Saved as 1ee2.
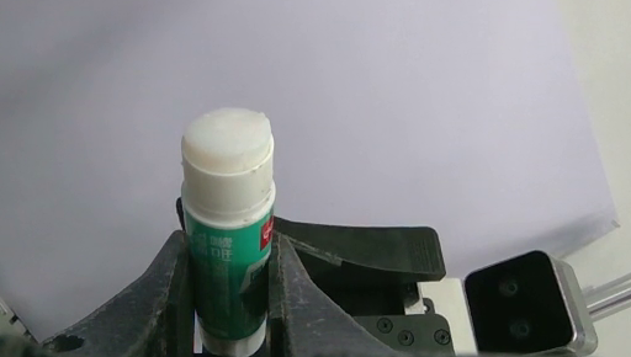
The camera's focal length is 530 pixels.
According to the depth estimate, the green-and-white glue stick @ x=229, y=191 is 9.9 cm from the camera.
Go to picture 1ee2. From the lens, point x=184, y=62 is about 68.8 cm away.
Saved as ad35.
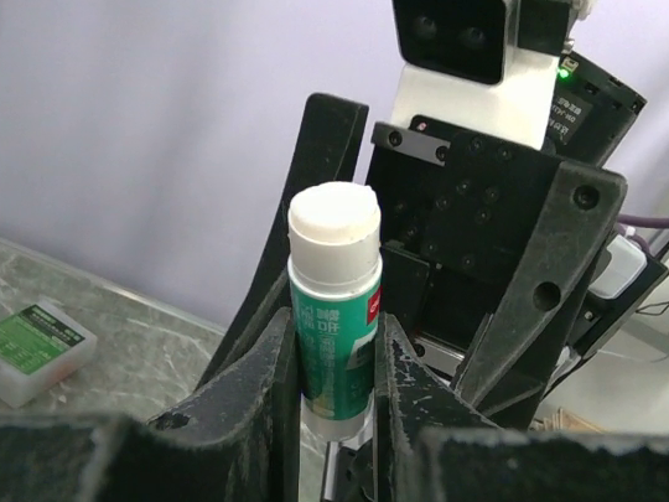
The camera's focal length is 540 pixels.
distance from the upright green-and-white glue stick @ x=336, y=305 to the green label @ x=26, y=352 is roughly 59.7 cm
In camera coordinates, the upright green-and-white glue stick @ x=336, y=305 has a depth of 10.4 cm.
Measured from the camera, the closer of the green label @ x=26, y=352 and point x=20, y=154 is the green label @ x=26, y=352.
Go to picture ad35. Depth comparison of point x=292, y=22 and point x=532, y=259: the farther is point x=292, y=22.
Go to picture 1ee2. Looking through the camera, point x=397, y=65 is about 73.0 cm away.
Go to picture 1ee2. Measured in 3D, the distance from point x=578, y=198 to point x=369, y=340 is 85.6 cm.
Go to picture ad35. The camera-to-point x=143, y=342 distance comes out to 72.9 cm.
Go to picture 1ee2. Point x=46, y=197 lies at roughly 71.9 cm from the camera.
